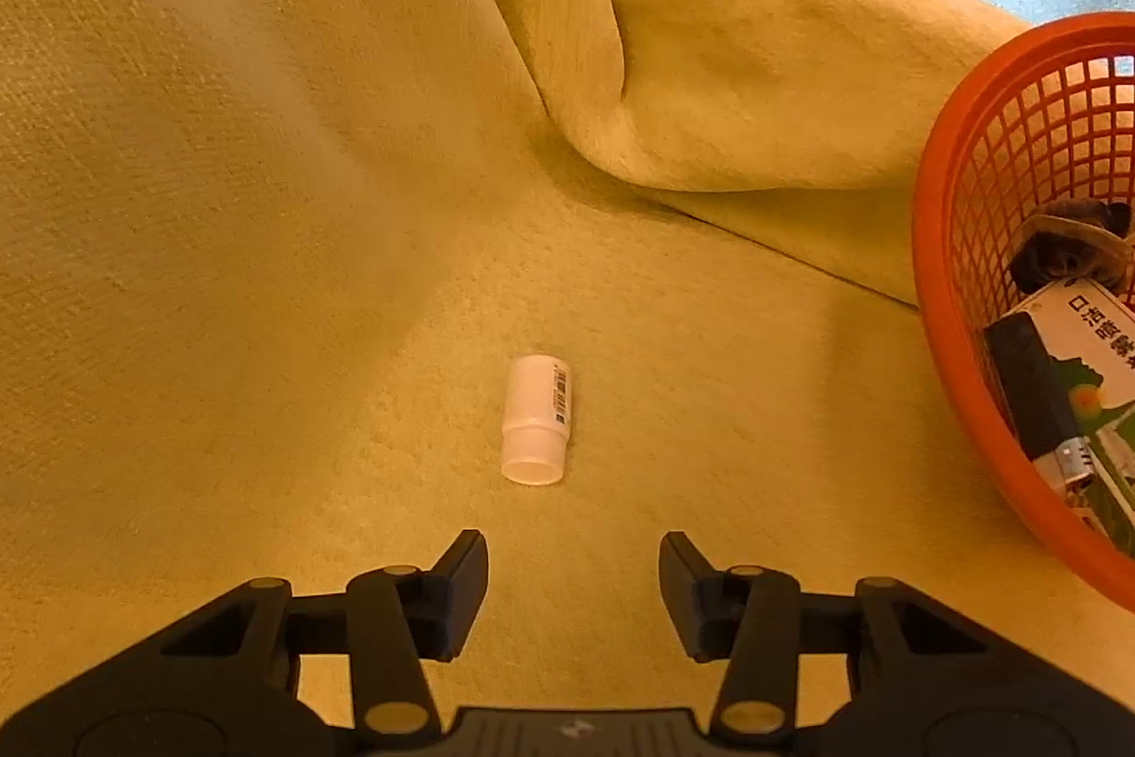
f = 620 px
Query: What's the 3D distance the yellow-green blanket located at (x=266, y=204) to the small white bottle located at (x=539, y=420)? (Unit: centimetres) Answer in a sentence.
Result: The small white bottle located at (x=539, y=420) lies at a distance from the yellow-green blanket located at (x=266, y=204) of about 12.5 cm.
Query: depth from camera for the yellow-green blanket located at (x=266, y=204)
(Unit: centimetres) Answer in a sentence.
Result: The estimated depth of the yellow-green blanket located at (x=266, y=204) from the camera is 16.4 cm.
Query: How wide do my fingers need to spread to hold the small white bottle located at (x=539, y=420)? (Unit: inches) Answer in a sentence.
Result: The true width of the small white bottle located at (x=539, y=420) is 1.0 in.
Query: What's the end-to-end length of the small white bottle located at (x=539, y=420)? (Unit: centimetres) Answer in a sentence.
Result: End to end, the small white bottle located at (x=539, y=420) spans about 5.2 cm.
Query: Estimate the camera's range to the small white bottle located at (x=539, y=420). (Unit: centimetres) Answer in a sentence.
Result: The camera sees the small white bottle located at (x=539, y=420) at a depth of 23.4 cm.
